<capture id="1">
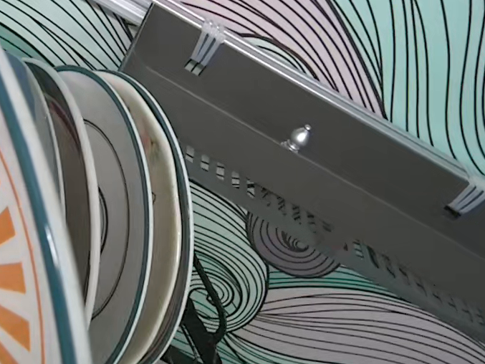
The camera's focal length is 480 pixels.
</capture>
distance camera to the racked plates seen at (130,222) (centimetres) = 26.0
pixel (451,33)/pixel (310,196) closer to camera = pixel (310,196)
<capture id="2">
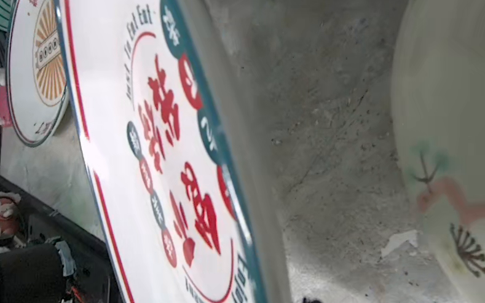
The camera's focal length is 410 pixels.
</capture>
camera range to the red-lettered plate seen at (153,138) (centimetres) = 16.3
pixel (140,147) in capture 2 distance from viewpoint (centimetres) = 17.9
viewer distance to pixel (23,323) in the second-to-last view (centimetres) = 11.8
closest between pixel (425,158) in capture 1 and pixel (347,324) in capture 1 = pixel (425,158) in capture 1
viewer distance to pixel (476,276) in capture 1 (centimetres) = 42.6
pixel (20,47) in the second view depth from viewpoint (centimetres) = 54.1
